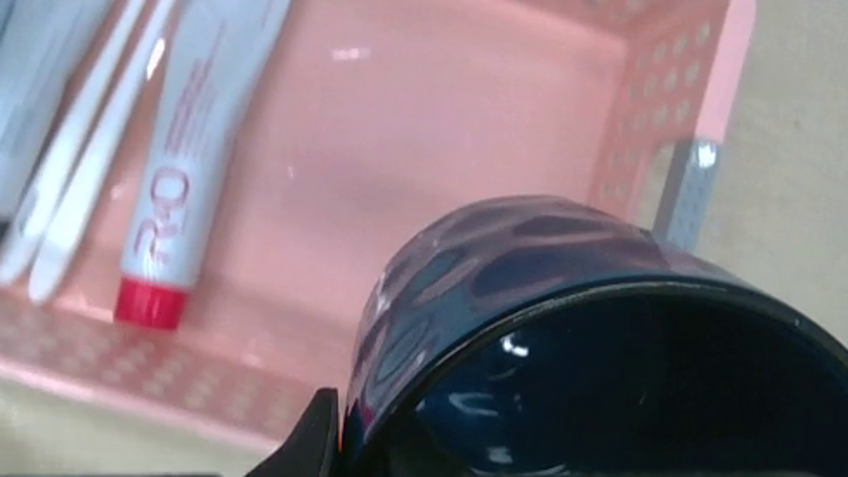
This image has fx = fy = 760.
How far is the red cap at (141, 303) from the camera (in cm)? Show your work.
Physical size ≈ 2.5 cm
Endpoints: (118, 298), (181, 312)
Size in pixels = √((181 - 118)² + (312 - 298)²) = 65 px
Depth = focal length · physical size / size in pixels = 760 · 2.5 / 65 = 29.2 cm
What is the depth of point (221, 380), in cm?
29.3
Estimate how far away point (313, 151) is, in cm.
33.4
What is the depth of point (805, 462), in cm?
13.6
